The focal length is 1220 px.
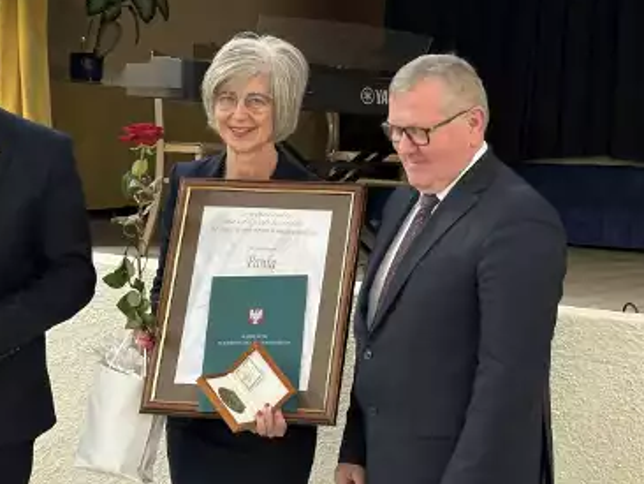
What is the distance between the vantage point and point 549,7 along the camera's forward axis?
7.56 meters

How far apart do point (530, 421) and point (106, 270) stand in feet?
5.39

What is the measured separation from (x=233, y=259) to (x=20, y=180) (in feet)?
1.52

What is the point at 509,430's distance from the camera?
1.96 metres

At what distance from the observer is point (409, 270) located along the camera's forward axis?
207cm

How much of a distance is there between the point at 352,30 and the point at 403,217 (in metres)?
4.25

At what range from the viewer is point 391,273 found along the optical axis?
6.96 feet

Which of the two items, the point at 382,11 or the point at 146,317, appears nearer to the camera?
the point at 146,317

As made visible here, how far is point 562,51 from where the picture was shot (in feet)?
24.7

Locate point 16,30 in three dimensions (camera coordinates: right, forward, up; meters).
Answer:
(-1.01, 4.07, 0.70)

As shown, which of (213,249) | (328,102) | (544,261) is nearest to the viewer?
(544,261)

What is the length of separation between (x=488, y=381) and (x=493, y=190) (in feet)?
1.06

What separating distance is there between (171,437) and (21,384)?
0.32 meters

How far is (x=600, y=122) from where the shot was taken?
7334 millimetres

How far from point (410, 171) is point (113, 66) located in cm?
418

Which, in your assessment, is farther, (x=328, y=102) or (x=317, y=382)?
(x=328, y=102)

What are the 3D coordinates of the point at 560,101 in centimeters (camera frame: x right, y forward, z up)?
(148, 748, 87)

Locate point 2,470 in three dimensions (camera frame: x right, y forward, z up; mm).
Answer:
(-639, 2469, -458)

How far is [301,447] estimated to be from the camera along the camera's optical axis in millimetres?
2390

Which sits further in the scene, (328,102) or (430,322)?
(328,102)

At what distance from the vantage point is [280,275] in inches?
90.6

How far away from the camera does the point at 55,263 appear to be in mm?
2477

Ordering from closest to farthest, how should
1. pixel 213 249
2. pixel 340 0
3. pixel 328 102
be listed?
pixel 213 249 < pixel 328 102 < pixel 340 0
